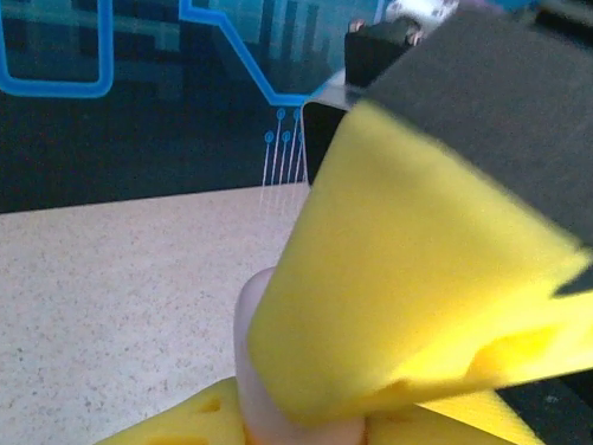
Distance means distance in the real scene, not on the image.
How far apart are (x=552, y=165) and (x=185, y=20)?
659 mm

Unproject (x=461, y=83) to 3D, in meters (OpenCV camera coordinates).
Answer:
(0.021, -0.018, 0.059)

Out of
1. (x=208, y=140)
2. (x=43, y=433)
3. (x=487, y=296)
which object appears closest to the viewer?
(x=487, y=296)

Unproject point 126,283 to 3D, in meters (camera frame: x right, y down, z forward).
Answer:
(-0.174, 0.062, 0.471)

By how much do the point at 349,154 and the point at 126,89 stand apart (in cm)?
62.1

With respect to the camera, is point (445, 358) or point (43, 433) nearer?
point (445, 358)

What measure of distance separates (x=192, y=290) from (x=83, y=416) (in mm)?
181

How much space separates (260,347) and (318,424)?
0.044 ft

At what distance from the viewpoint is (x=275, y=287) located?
62 millimetres

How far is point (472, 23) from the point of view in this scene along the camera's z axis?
70 millimetres

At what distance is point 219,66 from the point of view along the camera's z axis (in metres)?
0.68

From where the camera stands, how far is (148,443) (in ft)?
0.22

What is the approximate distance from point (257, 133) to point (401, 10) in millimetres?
629

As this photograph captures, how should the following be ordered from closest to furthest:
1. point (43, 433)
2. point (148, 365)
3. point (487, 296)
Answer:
point (487, 296) < point (43, 433) < point (148, 365)

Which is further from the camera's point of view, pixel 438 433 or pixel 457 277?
pixel 438 433

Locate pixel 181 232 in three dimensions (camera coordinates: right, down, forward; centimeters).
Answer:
(-14.8, 1.3, 59.7)

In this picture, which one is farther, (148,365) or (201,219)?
(201,219)

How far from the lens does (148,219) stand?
0.62m

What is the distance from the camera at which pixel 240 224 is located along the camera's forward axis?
25.57 inches

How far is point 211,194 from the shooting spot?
739 mm

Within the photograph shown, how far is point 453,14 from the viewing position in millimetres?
72

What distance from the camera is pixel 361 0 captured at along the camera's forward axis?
0.80m

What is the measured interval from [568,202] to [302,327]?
0.03 metres
